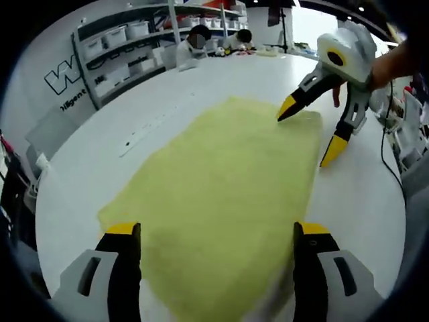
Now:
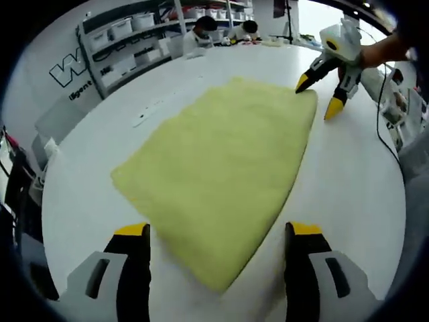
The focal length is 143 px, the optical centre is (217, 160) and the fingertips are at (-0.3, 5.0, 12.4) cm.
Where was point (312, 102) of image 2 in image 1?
[316, 127]
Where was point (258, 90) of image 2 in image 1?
[254, 114]
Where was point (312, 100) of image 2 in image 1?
[315, 124]
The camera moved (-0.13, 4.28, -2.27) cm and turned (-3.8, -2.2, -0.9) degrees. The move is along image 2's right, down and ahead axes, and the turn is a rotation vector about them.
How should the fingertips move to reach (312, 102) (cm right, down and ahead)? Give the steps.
In image 1: (316, 127)
Lens distortion: too large to triangulate
Estimated depth: about 21.0 cm
Right of the camera: about 18.2 cm
Down from the camera: about -11.1 cm
Offset = (right, down, depth) - fingertips = (18.2, -11.1, 21.0) - (-0.3, 5.0, 12.4) = (18.5, -16.1, 8.6) cm
Between the fingers? no
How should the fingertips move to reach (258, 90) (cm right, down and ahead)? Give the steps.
In image 1: (254, 114)
Lens distortion: too large to triangulate
Estimated depth: about 26.7 cm
Right of the camera: about 8.7 cm
Down from the camera: about -14.7 cm
Offset = (right, down, depth) - fingertips = (8.7, -14.7, 26.7) - (-0.3, 5.0, 12.4) = (9.0, -19.7, 14.3) cm
Between the fingers? no
